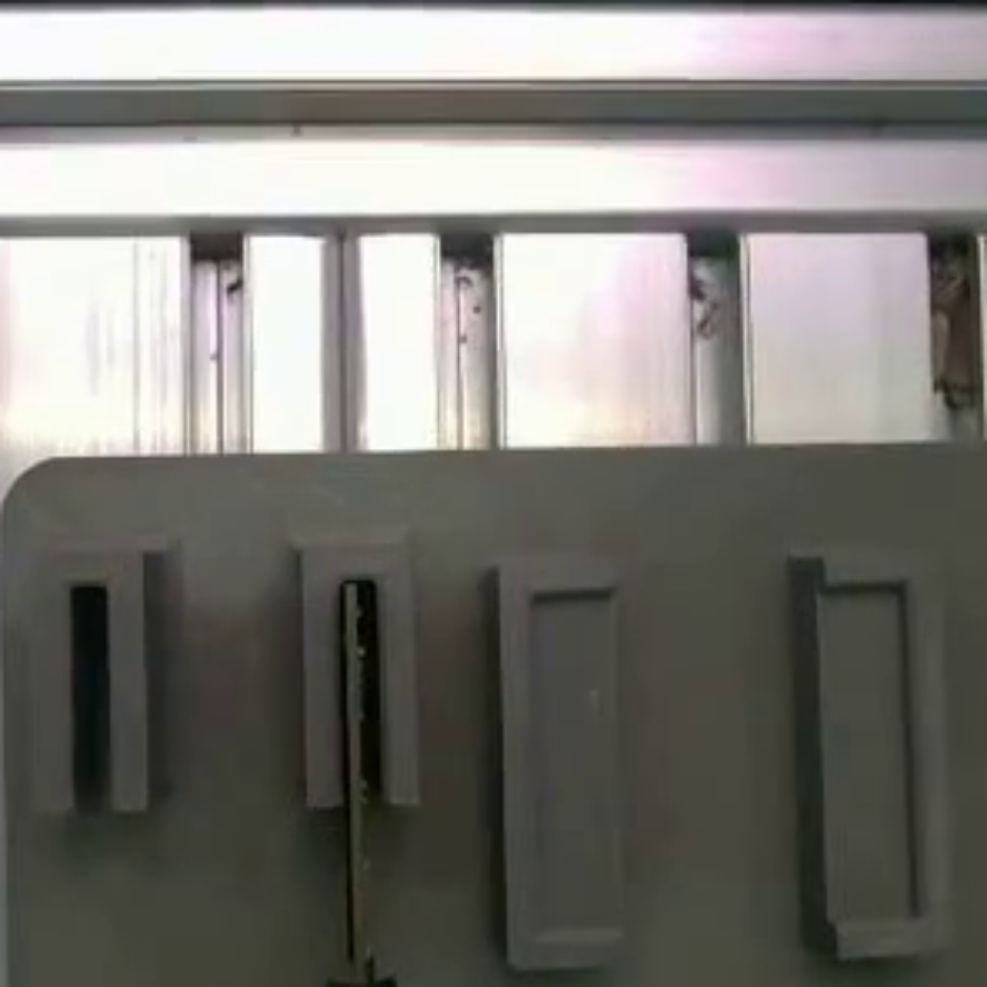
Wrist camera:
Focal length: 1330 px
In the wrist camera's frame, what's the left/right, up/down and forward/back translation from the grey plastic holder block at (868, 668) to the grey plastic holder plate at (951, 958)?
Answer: right by 0.6 inches, down by 1.8 inches and forward by 0.3 inches
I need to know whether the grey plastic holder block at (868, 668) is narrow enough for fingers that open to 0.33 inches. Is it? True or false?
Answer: false
